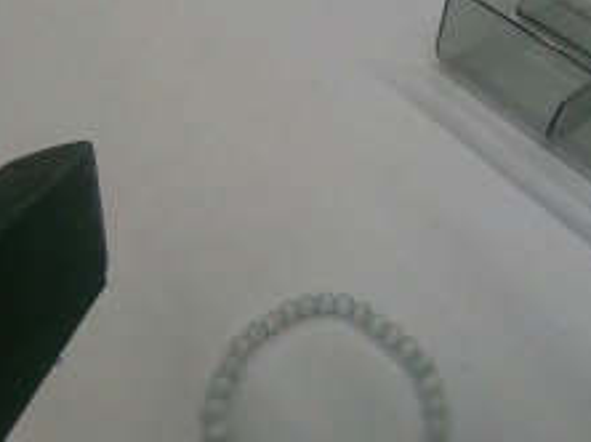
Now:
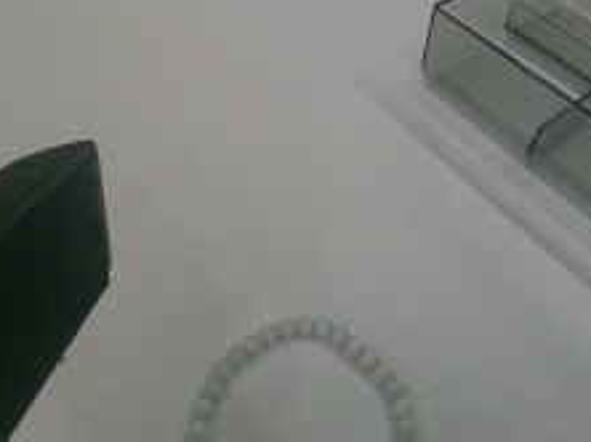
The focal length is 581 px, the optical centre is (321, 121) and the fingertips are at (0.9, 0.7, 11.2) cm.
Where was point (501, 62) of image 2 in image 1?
[521, 38]
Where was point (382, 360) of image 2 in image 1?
[407, 337]
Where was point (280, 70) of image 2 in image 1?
[290, 54]
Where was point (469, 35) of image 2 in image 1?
[488, 12]
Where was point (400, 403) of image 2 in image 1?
[428, 380]
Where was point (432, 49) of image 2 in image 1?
[447, 30]
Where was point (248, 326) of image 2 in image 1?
[267, 302]
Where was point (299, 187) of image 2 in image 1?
[313, 167]
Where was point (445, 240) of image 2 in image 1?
[466, 219]
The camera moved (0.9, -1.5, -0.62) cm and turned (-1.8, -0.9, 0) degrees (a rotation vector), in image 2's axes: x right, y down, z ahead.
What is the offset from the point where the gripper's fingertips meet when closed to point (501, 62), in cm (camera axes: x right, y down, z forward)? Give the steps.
Match in image 1: (521, 38)
Lens distortion: small
Corrected for the turn = (521, 38) rotated by (1.8, 0.9, 0) degrees = (532, 19)
Shift in y = 19 - 62 = -43 px
Pixels from centre = 19 - 121 = -102 px
Depth = (focal length · move down - pixels from centre · move ahead) / shift = (581 · (-1.5) - (-102) · (-0.62)) / (-43) = (-871.5 - 63.24) / (-43) = -934.74 / (-43) = 21.7 cm
Right of the camera = (x - centre x) · depth / focal length = (501 - 321) · 21.7 / 581 = 6.7 cm
Down from the camera = (y - centre y) · depth / focal length = (62 - 121) · 21.7 / 581 = -2.2 cm
Offset = (right, down, depth) - fingertips = (6.7, -2.2, 21.7) - (0.9, 0.7, 11.2) = (5.8, -2.9, 10.5) cm
Between the fingers? no
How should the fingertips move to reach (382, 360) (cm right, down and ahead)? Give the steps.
Match in image 1: (407, 337)
Lens distortion: small
Corrected for the turn = (407, 337) rotated by (1.8, 0.9, 0) degrees = (415, 317)
Shift in y = 317 - 360 = -43 px
Pixels from centre = 317 - 121 = 196 px
Depth = (focal length · move down - pixels from centre · move ahead) / shift = (581 · (-1.5) - 196 · (-0.62)) / (-43) = (-871.5 - (-121.52)) / (-43) = -749.98 / (-43) = 17.4 cm
Right of the camera = (x - centre x) · depth / focal length = (382 - 321) · 17.4 / 581 = 1.8 cm
Down from the camera = (y - centre y) · depth / focal length = (360 - 121) · 17.4 / 581 = 7.2 cm
Offset = (right, down, depth) - fingertips = (1.8, 7.2, 17.4) - (0.9, 0.7, 11.2) = (0.9, 6.5, 6.2) cm
Between the fingers? no
